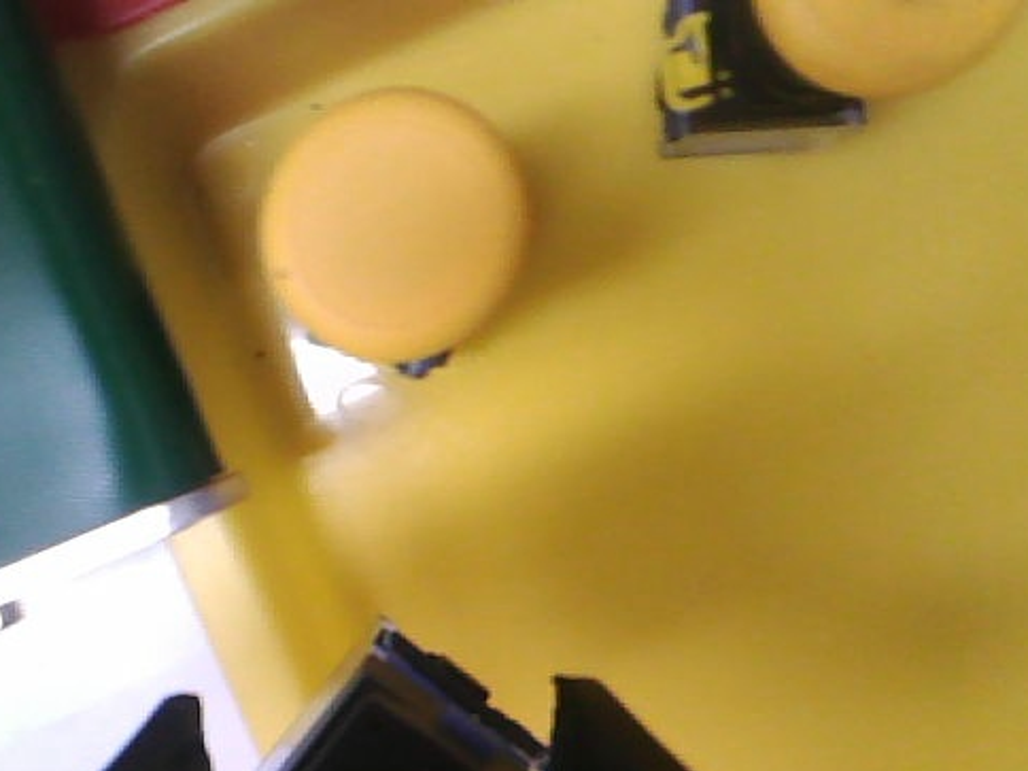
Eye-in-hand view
What's the range from the camera to the yellow button at x=393, y=213?
Answer: ~14.8 centimetres
Verify: width of the yellow button at x=393, y=213 > 7.2 centimetres? Yes or no?
Answer: no
What's the distance between the yellow button at x=393, y=213 and the yellow plastic tray at x=733, y=476?
Answer: ~11.3 centimetres
